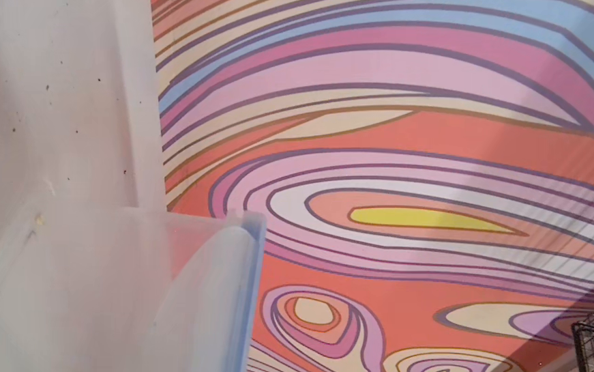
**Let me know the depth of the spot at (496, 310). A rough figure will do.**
58 cm

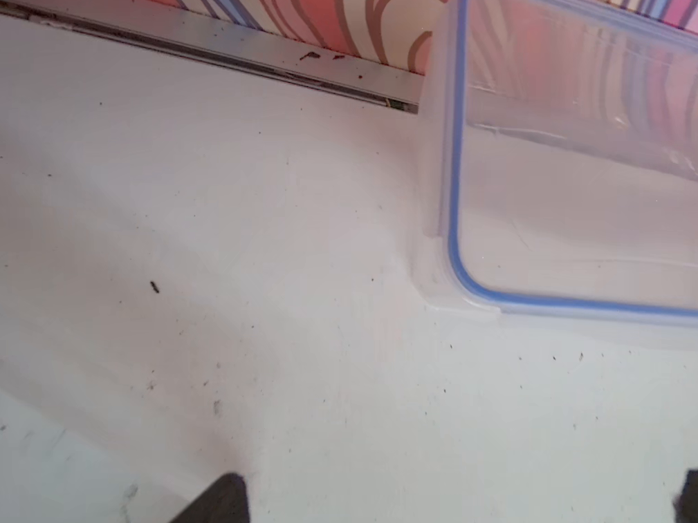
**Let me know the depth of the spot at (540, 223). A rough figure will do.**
28 cm

